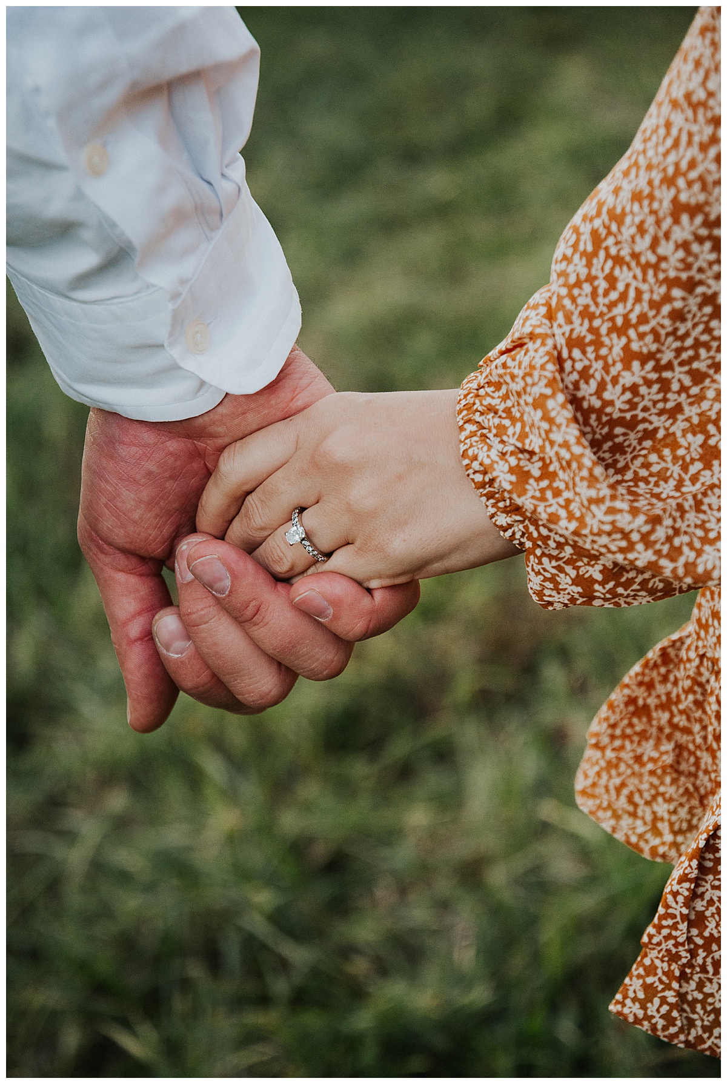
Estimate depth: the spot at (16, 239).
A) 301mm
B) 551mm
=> B
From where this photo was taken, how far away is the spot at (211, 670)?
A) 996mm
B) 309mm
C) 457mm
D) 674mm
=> D
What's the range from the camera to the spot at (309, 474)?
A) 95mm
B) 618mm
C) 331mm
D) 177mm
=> B
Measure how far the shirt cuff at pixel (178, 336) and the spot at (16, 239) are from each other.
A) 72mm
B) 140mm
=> A
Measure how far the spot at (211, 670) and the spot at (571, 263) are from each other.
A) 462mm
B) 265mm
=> B
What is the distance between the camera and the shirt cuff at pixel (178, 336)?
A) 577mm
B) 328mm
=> A
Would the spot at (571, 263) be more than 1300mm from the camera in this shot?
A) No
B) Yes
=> A
